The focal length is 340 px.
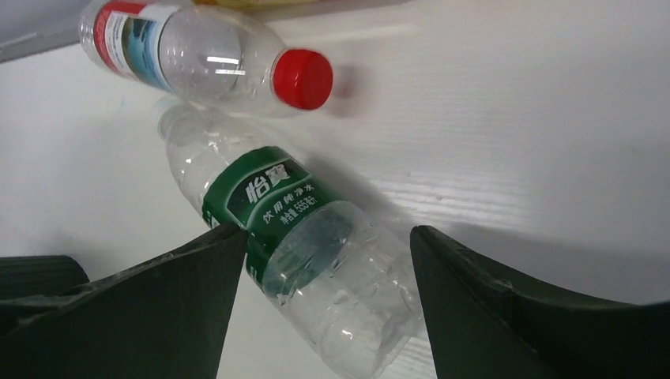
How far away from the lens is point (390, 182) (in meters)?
0.19

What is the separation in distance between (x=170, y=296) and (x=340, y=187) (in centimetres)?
13.7

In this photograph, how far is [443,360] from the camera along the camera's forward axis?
10.3 centimetres

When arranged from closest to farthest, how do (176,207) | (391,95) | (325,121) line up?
(391,95) < (325,121) < (176,207)

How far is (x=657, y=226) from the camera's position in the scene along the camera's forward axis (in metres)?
0.13

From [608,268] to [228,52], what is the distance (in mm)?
219

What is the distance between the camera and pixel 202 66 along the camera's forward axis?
204 millimetres

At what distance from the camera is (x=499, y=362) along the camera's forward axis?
0.229ft

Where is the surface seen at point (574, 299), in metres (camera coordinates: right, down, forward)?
(0.051, 0.024, 0.071)

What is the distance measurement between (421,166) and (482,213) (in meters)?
0.04

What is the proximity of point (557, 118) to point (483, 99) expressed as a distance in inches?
1.32

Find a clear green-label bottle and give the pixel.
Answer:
(301, 229)

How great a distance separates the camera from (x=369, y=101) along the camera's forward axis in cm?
20.0

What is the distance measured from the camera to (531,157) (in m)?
0.16

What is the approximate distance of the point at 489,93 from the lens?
0.17m

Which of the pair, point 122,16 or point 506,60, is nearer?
point 506,60

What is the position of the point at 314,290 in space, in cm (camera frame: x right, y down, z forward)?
(-0.8, 4.5, 15.1)

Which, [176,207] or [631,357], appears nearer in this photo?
[631,357]
